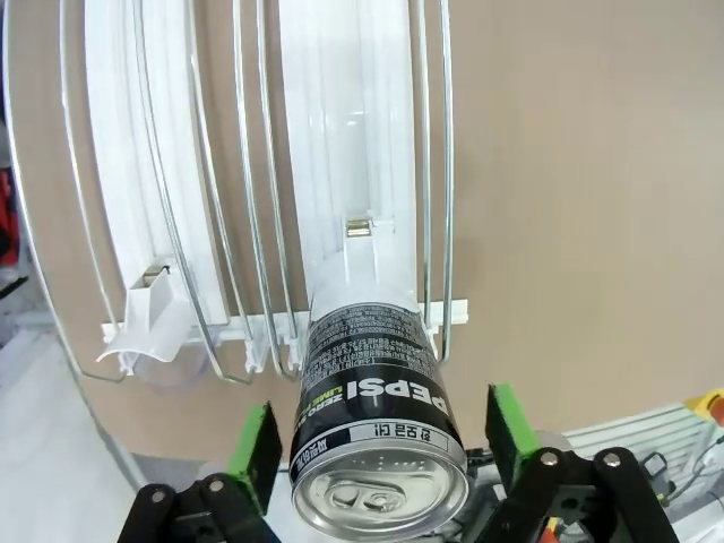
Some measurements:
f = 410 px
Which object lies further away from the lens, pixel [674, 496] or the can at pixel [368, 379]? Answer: The farther one is pixel [674, 496].
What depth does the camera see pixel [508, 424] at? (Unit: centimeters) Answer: 11.7 cm, roughly.
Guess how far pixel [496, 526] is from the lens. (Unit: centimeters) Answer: 7.6 cm, roughly.
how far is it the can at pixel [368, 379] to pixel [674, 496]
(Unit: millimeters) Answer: Roughly 986 mm.
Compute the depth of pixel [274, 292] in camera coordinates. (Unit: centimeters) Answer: It's 24.2 cm away.
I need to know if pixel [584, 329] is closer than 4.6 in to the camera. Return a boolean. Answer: False
